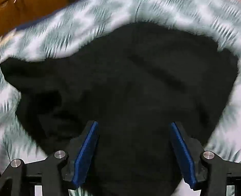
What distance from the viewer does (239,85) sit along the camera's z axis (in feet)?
0.734

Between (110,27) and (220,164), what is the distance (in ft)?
1.284

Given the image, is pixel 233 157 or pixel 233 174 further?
pixel 233 157

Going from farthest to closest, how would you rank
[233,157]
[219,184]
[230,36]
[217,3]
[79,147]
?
[217,3]
[230,36]
[233,157]
[79,147]
[219,184]

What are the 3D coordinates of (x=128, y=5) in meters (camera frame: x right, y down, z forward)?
(0.023, -0.304, 0.465)

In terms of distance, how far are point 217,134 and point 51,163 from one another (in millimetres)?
199

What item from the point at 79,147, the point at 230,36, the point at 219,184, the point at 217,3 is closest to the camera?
the point at 219,184

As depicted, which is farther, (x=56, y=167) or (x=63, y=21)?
(x=63, y=21)

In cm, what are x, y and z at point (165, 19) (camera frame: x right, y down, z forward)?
(11.9, -20.9, 38.2)

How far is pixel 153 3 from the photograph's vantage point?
460mm

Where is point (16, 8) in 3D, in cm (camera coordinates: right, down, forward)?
(-65.7, -51.0, 70.7)

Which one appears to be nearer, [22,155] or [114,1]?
[22,155]

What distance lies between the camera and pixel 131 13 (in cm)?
42.0

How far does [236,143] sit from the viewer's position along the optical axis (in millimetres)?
169

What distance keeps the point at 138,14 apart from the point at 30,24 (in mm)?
422

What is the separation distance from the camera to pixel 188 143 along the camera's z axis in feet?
0.305

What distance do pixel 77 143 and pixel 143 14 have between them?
0.418 metres

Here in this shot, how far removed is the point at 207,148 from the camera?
0.175 m

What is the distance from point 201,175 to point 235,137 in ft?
0.519

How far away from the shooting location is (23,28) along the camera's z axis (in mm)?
491

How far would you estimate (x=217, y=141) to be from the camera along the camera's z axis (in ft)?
0.583

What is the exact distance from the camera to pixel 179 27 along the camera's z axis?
1.163 feet

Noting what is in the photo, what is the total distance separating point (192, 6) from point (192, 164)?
1.731 feet
